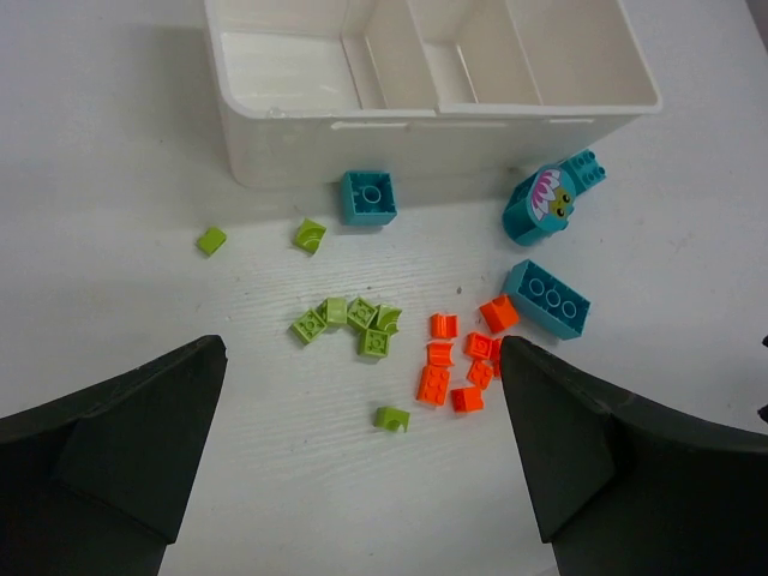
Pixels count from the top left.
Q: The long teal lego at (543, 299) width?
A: 37 mm
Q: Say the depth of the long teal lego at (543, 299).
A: 350 mm
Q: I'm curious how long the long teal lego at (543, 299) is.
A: 69 mm
